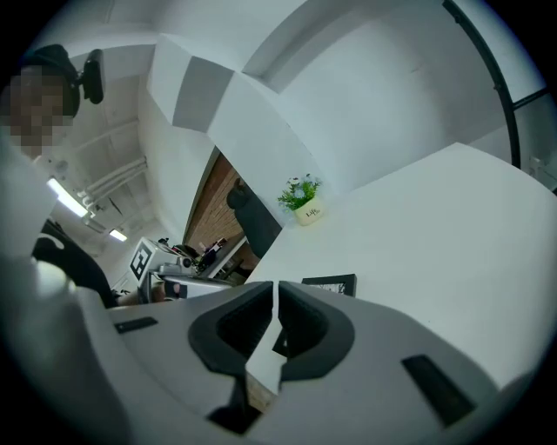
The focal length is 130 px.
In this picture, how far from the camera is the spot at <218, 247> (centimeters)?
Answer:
160.1 centimetres.
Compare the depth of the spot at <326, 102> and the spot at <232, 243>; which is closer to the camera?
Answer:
The spot at <326, 102>.
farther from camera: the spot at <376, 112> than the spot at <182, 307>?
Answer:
Yes.
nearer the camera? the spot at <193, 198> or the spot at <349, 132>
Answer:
The spot at <349, 132>.
